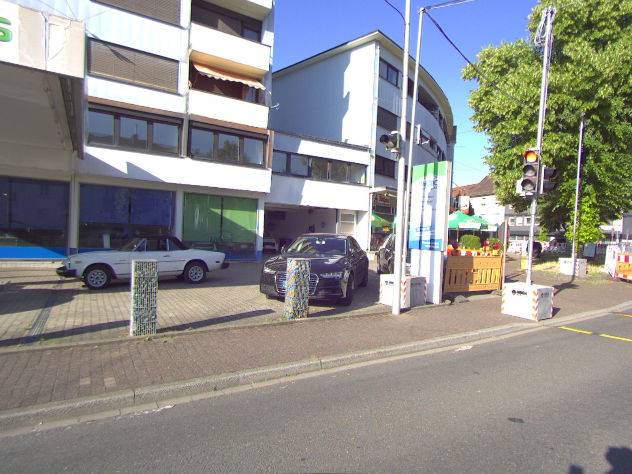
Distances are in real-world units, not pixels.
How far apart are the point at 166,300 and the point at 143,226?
900cm

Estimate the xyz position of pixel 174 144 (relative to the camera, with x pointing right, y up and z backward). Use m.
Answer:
(-5.63, 3.56, -15.75)

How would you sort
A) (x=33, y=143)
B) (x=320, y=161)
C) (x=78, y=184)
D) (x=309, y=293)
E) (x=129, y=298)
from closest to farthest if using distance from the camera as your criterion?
(x=129, y=298) < (x=309, y=293) < (x=33, y=143) < (x=78, y=184) < (x=320, y=161)

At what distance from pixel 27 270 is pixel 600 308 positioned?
15.8 metres

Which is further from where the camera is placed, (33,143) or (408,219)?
(33,143)

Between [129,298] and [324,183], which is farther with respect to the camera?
[324,183]

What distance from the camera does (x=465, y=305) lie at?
26.6 feet

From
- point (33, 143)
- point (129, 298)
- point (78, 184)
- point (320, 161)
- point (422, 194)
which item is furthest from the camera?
point (320, 161)

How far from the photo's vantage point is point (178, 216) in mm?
16477

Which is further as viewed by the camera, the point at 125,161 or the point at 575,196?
the point at 575,196

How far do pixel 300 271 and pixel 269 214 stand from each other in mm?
21263

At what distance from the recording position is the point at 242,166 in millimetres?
17068

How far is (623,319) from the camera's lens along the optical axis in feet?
25.1

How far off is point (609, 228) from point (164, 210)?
59.0 m

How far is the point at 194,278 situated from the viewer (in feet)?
35.0

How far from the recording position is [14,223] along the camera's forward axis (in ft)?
45.3

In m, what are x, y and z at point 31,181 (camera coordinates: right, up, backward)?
(-10.01, 1.87, -14.03)

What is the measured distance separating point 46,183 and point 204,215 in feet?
18.7

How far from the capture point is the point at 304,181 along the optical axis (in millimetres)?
19520

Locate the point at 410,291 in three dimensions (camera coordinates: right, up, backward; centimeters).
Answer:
(198, -110, -808)

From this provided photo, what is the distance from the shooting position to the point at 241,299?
8.08 metres

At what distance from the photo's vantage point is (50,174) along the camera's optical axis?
46.7 ft

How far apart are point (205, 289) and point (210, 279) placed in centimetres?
171
